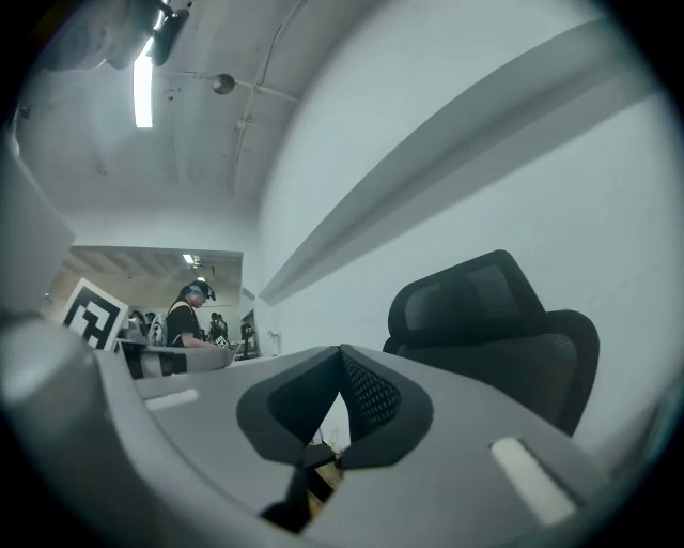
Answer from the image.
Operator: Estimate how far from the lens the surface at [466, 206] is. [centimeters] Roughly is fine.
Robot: 38 cm.
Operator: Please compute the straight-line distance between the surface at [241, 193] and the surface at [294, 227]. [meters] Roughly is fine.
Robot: 2.27 m.
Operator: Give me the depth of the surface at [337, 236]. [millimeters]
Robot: 831 mm.
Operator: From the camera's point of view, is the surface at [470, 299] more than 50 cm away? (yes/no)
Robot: No.
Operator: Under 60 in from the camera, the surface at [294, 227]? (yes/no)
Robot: Yes.
